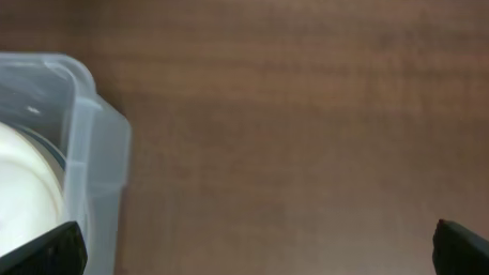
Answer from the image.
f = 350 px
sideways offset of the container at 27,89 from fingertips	0.179 metres to the left.
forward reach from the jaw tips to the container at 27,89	0.183 metres.
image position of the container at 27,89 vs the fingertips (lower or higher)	Higher.
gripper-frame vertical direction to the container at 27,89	Down.
